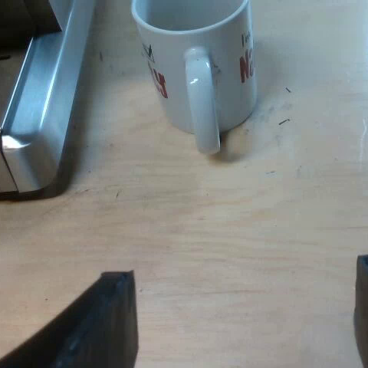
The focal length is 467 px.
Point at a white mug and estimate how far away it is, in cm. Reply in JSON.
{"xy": [201, 62], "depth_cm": 29.6}
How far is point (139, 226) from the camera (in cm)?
32.4
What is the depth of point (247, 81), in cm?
35.0
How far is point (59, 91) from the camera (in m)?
0.35
